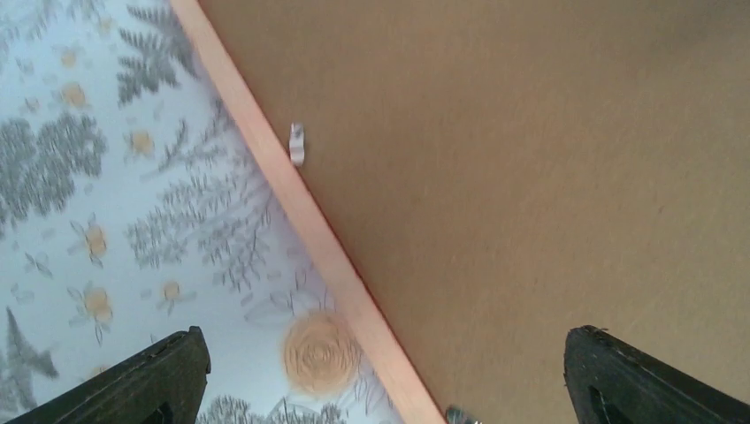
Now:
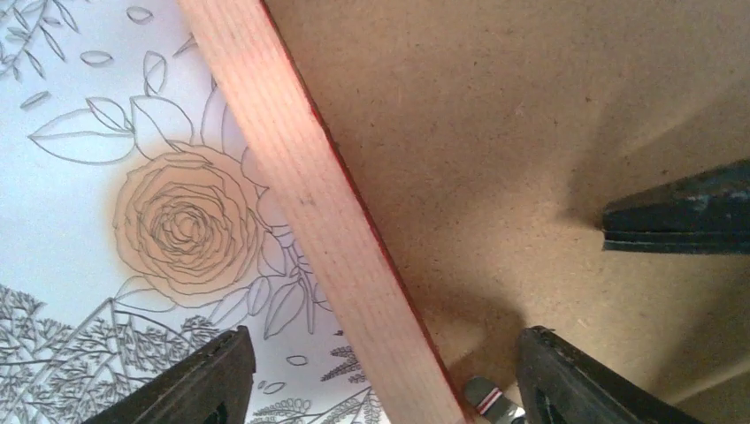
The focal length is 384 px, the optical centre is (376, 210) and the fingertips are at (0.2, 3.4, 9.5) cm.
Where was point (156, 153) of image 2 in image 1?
[303, 317]
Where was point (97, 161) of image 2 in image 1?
[275, 325]
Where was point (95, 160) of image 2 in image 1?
[274, 324]
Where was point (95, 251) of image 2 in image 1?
[275, 372]
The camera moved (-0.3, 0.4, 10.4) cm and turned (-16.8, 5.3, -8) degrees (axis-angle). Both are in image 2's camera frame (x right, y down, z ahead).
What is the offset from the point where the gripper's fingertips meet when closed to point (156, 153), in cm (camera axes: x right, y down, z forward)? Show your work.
Match in image 1: (303, 317)
Lens distortion: small
Without the rotation = (303, 317) rotated by (16.8, -5.3, 8) degrees = (262, 190)
Parallax in x = 262 − 156 = 106 px
Pixels from centre = 262 − 376 = -114 px
Depth = (focal length × move right − pixels from centre × move ahead) / parallax = (384 × (-0.3) − (-114) × 10.4) / 106 = (-115.2 − (-1185.6)) / 106 = 1070.4 / 106 = 10.1 cm
Right of the camera = (x − centre x) × depth / focal length = (156 − 376) × 10.1 / 384 = -5.8 cm
Down from the camera = (y − centre y) × depth / focal length = (153 − 210) × 10.1 / 384 = -1.5 cm
From the fingertips = (right, down, depth) − fingertips = (-5.8, -1.5, 10.1) − (0.2, 3.4, 9.5) = (-6.0, -4.9, 0.6) cm
Between the fingers? no
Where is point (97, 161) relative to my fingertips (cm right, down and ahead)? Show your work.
Match in image 1: (275, 325)
Lens distortion: small
Without the rotation = (275, 325) rotated by (16.8, -5.3, 8) degrees = (233, 194)
Parallax in x = 233 − 97 = 136 px
Pixels from centre = 233 − 376 = -143 px
Depth = (focal length × move right − pixels from centre × move ahead) / parallax = (384 × (-0.3) − (-143) × 10.4) / 136 = (-115.2 − (-1487.2)) / 136 = 1372 / 136 = 10.1 cm
Right of the camera = (x − centre x) × depth / focal length = (97 − 376) × 10.1 / 384 = -7.3 cm
Down from the camera = (y − centre y) × depth / focal length = (161 − 210) × 10.1 / 384 = -1.3 cm
From the fingertips = (right, down, depth) − fingertips = (-7.3, -1.3, 10.1) − (0.2, 3.4, 9.5) = (-7.5, -4.7, 0.6) cm
Between the fingers? no
